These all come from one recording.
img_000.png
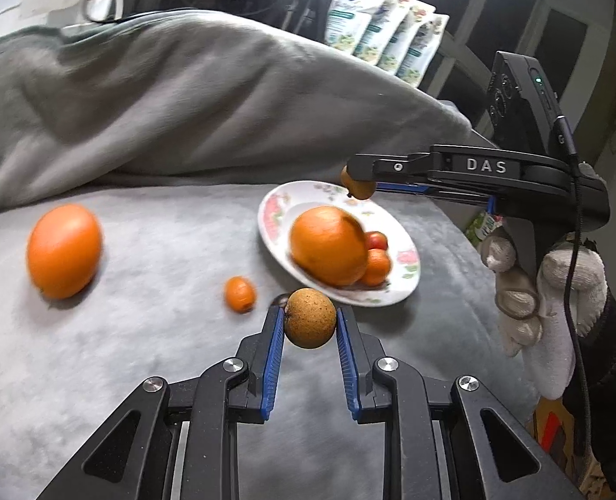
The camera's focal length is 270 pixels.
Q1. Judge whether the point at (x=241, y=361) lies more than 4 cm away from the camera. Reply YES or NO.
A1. YES.

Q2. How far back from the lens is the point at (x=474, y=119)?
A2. 149.3 cm.

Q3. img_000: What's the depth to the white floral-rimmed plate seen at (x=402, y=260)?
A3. 28.7 cm.

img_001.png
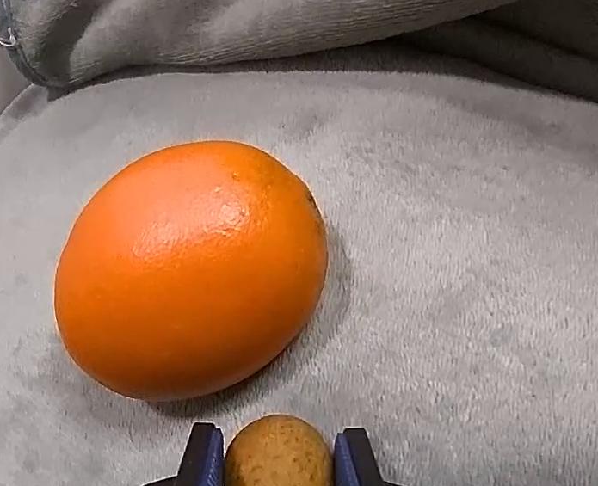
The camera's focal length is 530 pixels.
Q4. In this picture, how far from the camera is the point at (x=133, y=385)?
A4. 12.5 cm.

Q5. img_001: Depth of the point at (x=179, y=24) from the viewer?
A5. 22.2 cm.

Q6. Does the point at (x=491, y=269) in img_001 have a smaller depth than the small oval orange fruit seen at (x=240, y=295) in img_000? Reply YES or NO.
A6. YES.

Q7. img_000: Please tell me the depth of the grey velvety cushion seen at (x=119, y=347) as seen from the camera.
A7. 14.2 cm.

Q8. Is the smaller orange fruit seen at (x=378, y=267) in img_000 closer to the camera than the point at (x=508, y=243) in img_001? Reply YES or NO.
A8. NO.

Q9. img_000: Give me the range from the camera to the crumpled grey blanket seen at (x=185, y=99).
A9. 21.3 cm.

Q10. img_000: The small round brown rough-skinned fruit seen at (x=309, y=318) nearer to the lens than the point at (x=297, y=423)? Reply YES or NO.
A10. YES.

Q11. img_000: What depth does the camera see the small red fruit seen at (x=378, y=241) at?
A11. 28.5 cm.

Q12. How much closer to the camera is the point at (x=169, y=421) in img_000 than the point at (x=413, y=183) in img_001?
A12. 9.8 cm.

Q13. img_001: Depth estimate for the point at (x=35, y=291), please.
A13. 19.8 cm.

